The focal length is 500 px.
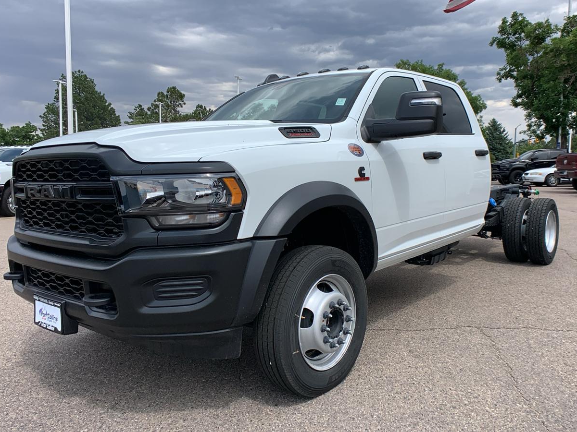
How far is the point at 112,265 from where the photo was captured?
2.20 meters

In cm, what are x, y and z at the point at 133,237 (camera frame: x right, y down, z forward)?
(-67, 9, 218)

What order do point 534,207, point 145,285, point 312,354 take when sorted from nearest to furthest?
point 145,285 → point 312,354 → point 534,207

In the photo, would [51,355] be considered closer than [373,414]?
No

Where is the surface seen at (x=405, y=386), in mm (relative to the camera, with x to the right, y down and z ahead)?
(654, 955, 2772)

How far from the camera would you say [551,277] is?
517cm

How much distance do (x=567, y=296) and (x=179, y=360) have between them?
11.3 feet

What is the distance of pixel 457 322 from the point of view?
3.81 metres

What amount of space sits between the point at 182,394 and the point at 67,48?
2016 cm

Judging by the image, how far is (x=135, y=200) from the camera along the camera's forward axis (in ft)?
7.16

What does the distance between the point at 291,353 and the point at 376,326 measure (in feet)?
4.92

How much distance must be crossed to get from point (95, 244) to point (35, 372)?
4.49 feet

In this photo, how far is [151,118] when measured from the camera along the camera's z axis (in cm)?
6806

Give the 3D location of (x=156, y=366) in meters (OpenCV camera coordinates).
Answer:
(-0.83, 0.95, 3.18)

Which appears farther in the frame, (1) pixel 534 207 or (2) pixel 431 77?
(1) pixel 534 207

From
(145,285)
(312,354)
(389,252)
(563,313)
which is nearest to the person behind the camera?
(145,285)

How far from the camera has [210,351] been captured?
233cm

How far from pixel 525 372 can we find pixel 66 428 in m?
2.50

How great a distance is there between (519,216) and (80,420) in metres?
4.80

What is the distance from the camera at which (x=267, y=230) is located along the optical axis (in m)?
2.32

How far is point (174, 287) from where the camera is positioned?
2214 millimetres

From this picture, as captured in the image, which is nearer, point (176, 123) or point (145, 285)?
point (145, 285)

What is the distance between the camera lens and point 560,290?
4660 mm
